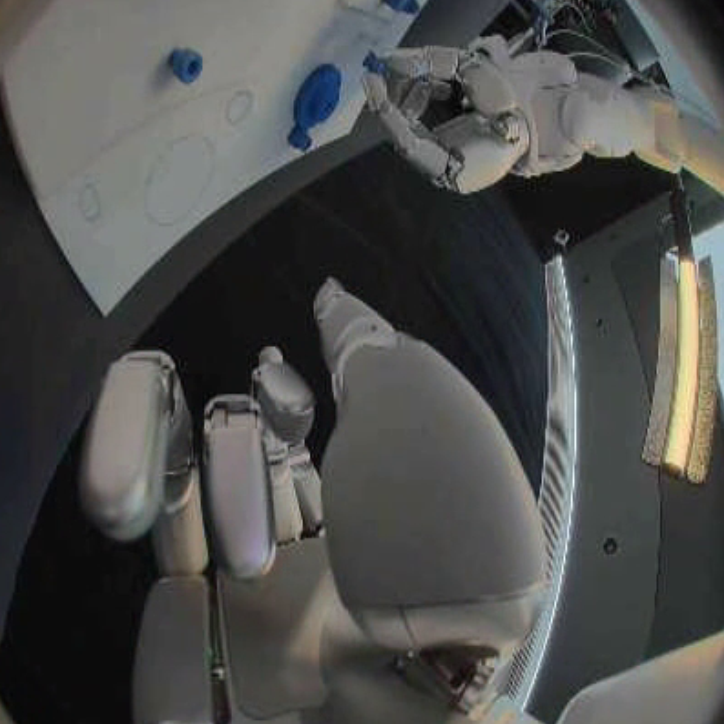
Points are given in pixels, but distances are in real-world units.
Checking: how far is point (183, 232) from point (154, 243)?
33 millimeters.
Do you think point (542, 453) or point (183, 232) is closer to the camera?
Point (183, 232).
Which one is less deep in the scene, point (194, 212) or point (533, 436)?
Point (194, 212).
